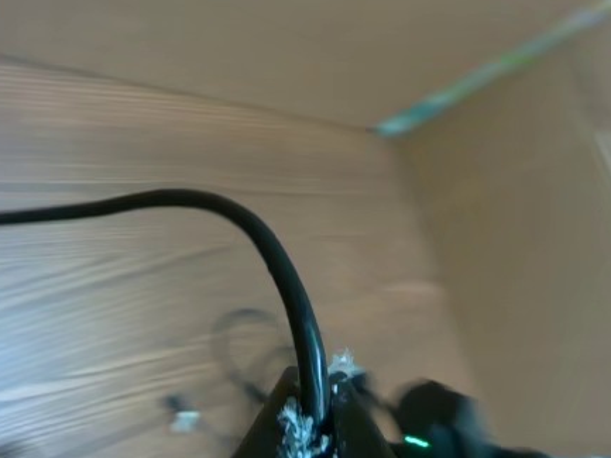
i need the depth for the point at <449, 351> 1023 mm
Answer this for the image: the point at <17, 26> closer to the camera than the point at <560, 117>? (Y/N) Y
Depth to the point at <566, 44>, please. 892 mm
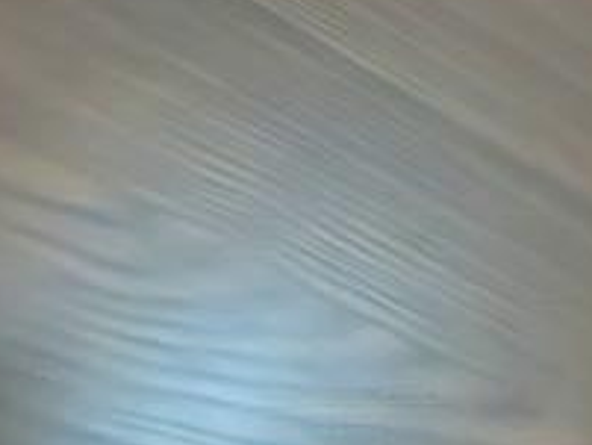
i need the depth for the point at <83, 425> 326 mm
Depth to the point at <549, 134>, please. 412 mm
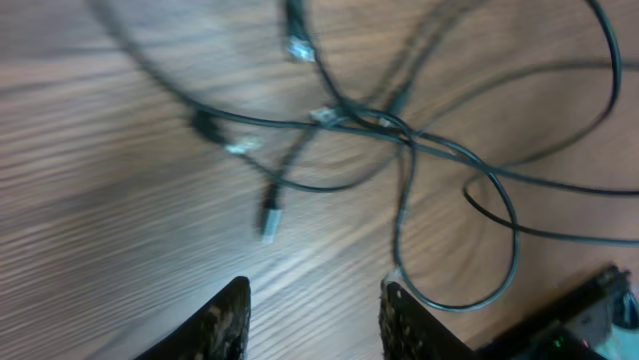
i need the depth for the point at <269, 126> 214 mm
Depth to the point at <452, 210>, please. 289 mm
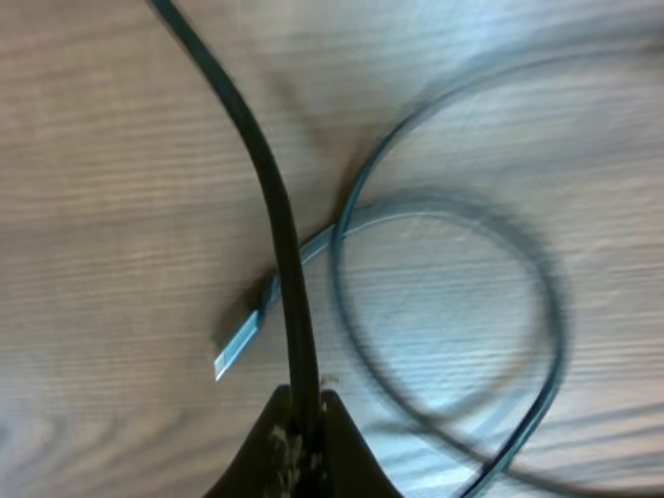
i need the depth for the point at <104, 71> 156 mm
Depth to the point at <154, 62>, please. 154 mm
